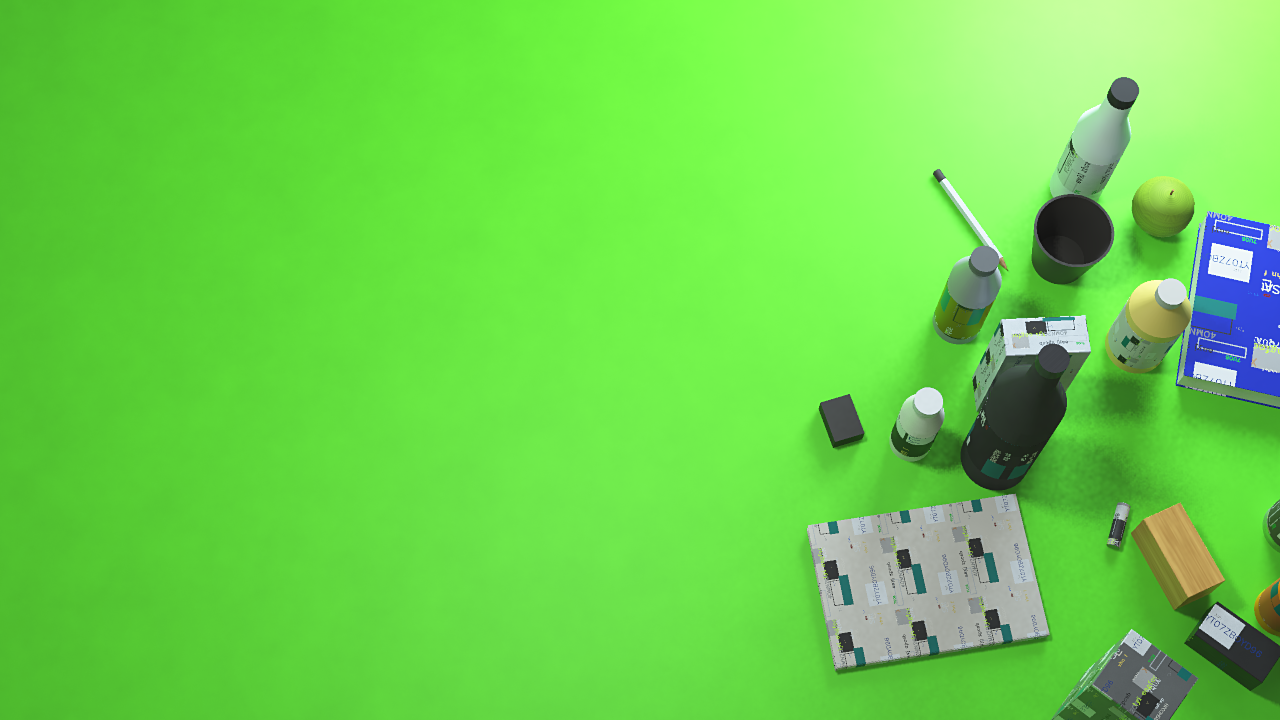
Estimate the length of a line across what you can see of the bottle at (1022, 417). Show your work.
Actual size: about 7.3 cm
Endpoints: (988, 395), (1050, 435)
Size in the image = sqrt((1050 - 988)^2 + (435 - 395)^2) = 74 px
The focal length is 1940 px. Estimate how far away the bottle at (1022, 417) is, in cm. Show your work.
Depth = focal length * actual size / size in the image = 1940 * 7.3 / 74 = 191.4 cm
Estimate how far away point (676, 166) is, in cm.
225.7
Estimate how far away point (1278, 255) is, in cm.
219.3
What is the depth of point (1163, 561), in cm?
204.9
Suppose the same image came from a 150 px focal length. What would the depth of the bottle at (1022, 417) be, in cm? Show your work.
Depth = focal length * actual size / size in the image = 150 * 7.3 / 74 = 14.8 cm
